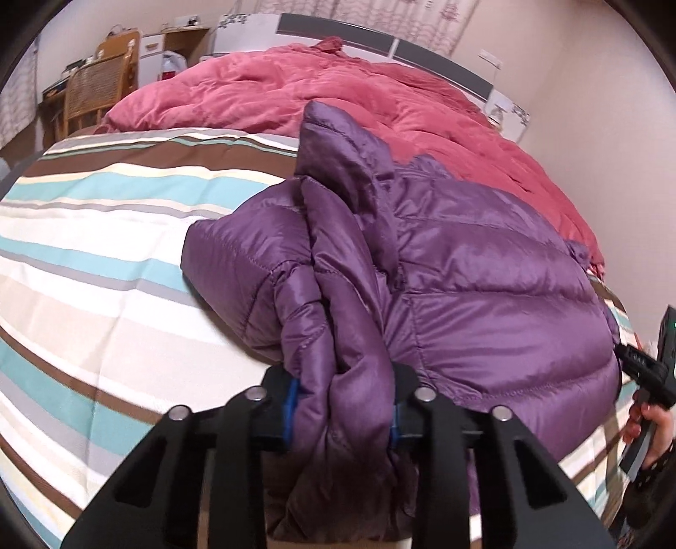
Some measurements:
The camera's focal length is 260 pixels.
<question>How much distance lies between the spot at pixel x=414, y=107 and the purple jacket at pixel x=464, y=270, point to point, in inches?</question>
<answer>24.8 in</answer>
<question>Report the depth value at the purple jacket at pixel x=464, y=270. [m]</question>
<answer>0.156 m</answer>
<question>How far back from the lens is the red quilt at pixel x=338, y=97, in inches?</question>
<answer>18.7 in</answer>
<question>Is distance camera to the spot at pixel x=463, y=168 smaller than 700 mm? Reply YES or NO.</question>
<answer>YES</answer>
